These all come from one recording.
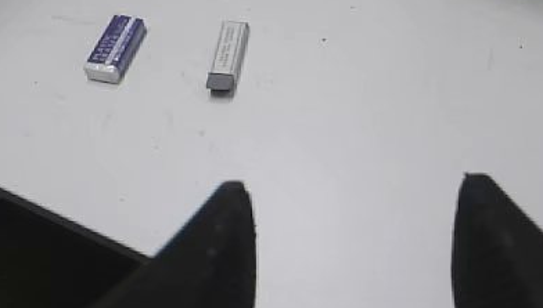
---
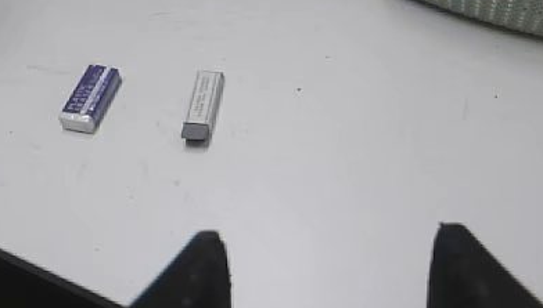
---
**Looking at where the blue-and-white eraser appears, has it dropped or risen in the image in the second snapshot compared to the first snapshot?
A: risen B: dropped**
B: dropped

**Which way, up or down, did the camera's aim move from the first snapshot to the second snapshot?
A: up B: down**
A: up

